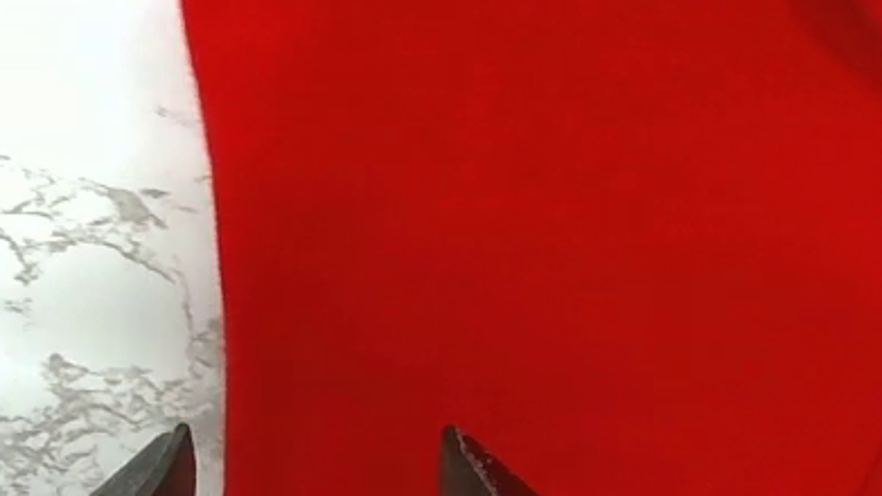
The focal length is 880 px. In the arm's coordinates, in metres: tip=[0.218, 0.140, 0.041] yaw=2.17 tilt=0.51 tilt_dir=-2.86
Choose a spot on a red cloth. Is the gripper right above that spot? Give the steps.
Red cloth: pixel (637, 172)
Spot straight below the gripper: (289, 394)
Error right in the image ~ 0.068 m
Error up in the image ~ 0.042 m
Image right, in the arm's axes = (cos(yaw), sin(yaw)) = (cos(2.17), sin(2.17)) = (-0.564, 0.826)
Image up, in the arm's axes = (-sin(yaw), cos(yaw)) = (-0.826, -0.564)
Move = error right * image right + error up * image up = 0.068 * (-0.564, 0.826) + 0.042 * (-0.826, -0.564) = (-0.073, 0.032) m
Target = tip + move = (0.218, 0.140) + (-0.073, 0.032) = (0.145, 0.172) m
Length of the move = sqrt((-0.073)**2 + 0.032**2) = 0.080 m
Lined up (within 0.02 m)? 0.080 >= 0.02, so no
